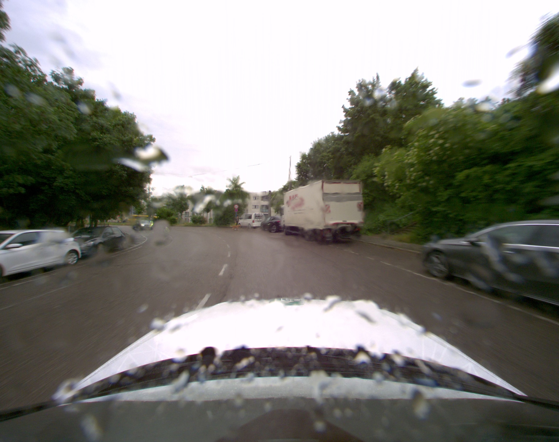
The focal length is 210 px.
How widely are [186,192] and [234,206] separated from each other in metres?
17.4

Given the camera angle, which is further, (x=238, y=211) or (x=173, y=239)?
(x=238, y=211)

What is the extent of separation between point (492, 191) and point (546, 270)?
21.5 ft

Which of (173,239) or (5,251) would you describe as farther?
(173,239)

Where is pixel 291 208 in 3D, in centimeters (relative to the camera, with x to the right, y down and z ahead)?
(61, -79, 1499)

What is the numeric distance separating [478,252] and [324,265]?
3627 mm

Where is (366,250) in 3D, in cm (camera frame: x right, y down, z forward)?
(357, 130, 902)

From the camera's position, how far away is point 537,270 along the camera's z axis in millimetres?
3216

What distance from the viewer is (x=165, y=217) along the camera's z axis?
4677 centimetres

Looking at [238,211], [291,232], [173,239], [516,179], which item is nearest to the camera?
[516,179]

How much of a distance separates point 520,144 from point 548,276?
21.0 feet

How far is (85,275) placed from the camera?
6.56 metres

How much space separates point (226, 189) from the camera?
31228 mm

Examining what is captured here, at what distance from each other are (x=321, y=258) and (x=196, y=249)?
718cm

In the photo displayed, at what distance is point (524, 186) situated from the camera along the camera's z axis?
21.4 feet

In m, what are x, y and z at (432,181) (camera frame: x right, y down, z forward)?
(6.55, -1.65, 9.18)

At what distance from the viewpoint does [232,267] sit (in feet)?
22.3

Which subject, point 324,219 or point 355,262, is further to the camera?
point 324,219

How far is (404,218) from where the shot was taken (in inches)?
568

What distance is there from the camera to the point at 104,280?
5.71 m

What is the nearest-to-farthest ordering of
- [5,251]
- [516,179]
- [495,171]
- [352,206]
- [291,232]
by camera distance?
[5,251]
[516,179]
[495,171]
[352,206]
[291,232]

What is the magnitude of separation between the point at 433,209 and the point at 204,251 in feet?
38.1

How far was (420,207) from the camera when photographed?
9.80 metres
